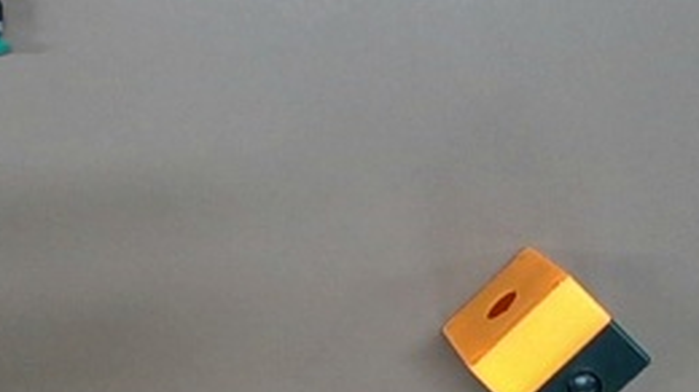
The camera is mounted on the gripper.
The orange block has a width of 72 mm.
